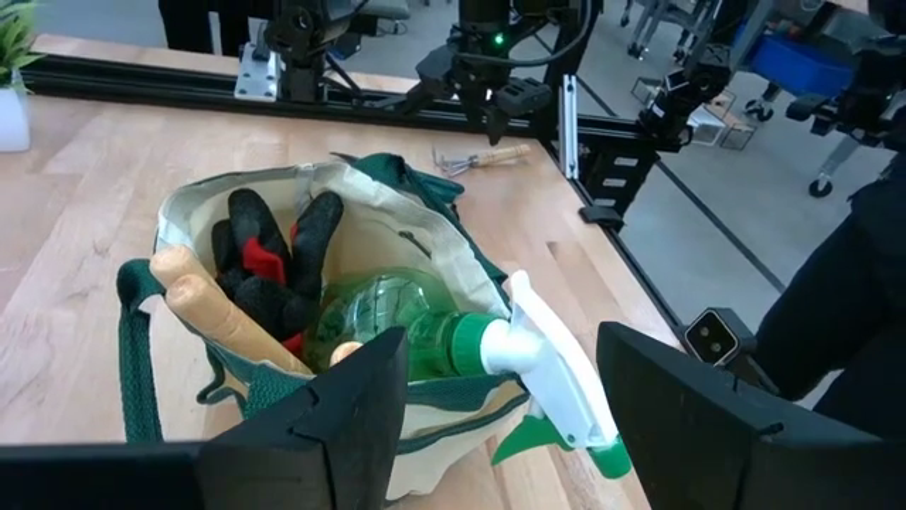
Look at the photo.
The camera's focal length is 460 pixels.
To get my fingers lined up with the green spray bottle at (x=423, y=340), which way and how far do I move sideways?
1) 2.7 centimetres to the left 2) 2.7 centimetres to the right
1
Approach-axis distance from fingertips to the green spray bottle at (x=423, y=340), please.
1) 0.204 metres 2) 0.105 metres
2
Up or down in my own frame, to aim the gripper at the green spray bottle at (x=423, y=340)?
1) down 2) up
1
